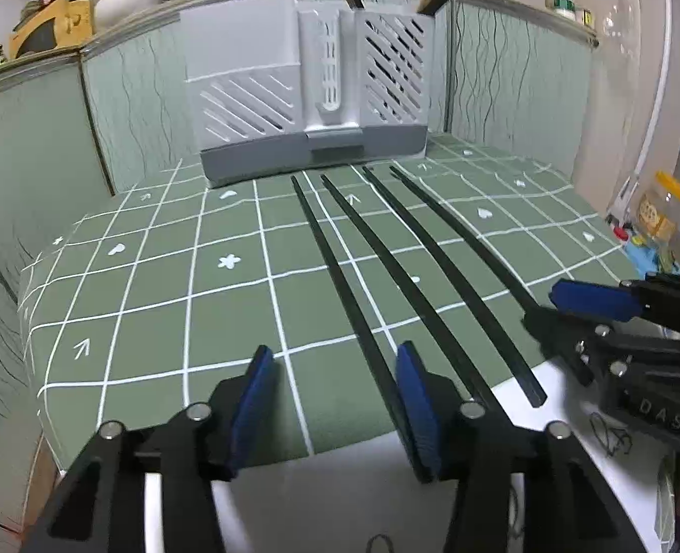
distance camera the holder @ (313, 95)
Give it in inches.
9.9

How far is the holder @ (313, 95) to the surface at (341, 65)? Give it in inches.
1.6

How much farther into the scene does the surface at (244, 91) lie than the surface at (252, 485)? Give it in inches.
5.4

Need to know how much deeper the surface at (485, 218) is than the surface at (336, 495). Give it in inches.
5.3

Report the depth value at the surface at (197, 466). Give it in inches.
2.2

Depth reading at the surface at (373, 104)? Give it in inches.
10.5

